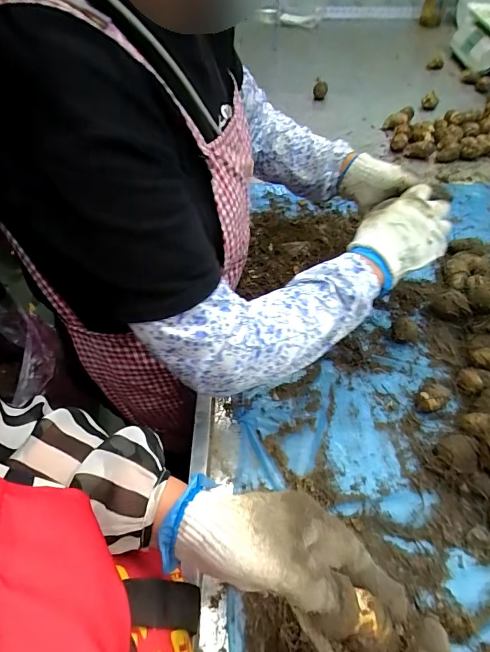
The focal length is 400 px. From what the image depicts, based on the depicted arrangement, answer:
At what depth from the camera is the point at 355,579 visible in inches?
11.04

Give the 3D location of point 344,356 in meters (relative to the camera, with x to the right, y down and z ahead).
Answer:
(0.143, 0.044, 0.574)

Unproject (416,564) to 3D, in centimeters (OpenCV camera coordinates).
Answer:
(17.8, 24.8, 41.5)

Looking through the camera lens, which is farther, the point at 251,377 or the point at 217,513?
the point at 251,377

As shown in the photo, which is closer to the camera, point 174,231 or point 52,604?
point 52,604

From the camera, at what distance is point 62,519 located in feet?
0.706

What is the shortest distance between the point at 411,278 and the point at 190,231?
1.583 feet

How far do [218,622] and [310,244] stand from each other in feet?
1.717

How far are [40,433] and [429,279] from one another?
2.049ft

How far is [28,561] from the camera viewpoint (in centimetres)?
18.0

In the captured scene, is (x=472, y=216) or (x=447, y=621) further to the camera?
(x=472, y=216)

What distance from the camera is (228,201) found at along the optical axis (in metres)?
0.428

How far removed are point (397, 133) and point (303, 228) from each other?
0.436m

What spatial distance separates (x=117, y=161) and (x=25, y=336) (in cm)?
110.8

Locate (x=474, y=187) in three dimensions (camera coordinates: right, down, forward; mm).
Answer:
(489, -295, 853)

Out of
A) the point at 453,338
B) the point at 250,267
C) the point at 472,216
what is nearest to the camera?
the point at 453,338

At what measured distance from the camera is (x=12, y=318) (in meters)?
1.191

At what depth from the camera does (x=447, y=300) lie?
1.966ft

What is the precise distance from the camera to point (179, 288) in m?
0.331

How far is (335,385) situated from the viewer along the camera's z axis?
1.818ft

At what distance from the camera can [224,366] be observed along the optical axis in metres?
0.369

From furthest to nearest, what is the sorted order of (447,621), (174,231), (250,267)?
(250,267) > (447,621) > (174,231)

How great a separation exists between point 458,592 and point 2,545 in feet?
1.398
